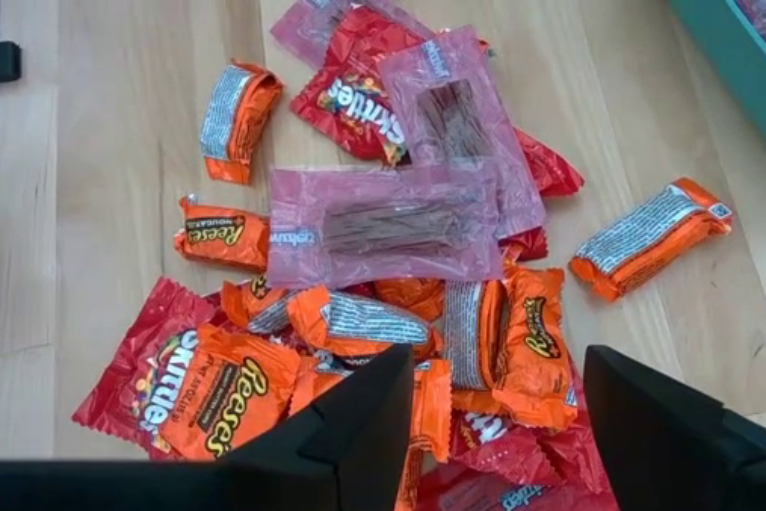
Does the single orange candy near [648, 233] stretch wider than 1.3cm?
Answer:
Yes.
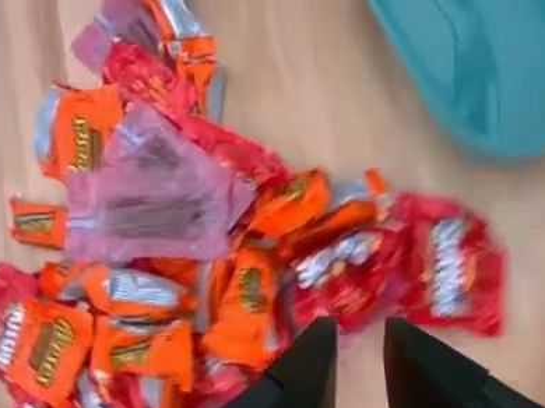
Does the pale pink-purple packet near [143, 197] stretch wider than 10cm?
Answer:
No.
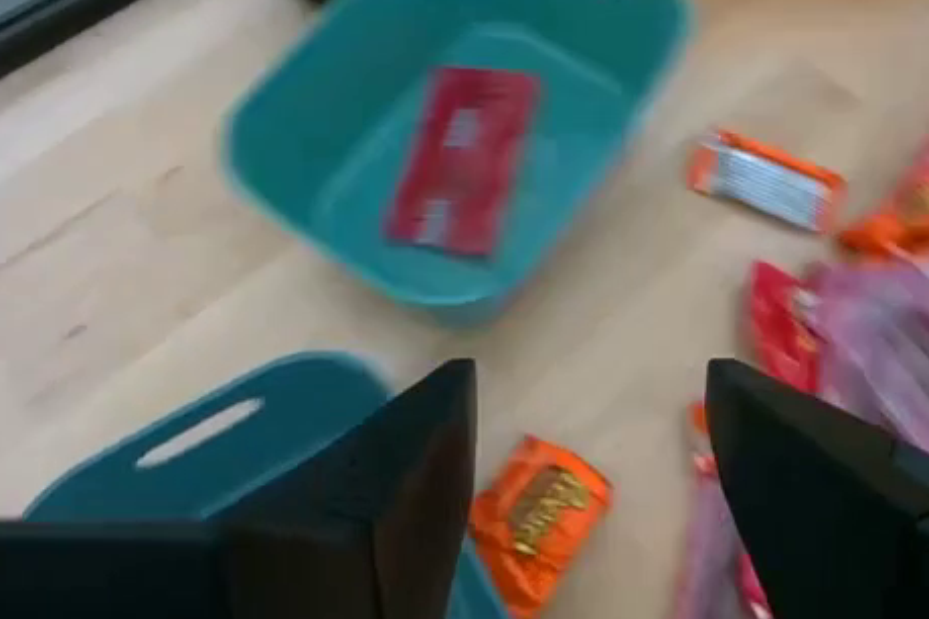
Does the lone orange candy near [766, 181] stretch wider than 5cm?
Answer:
No.
